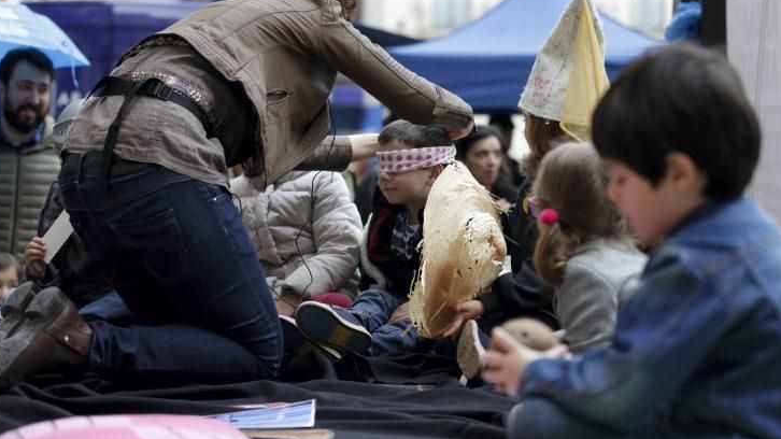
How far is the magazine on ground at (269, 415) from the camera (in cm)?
397.7
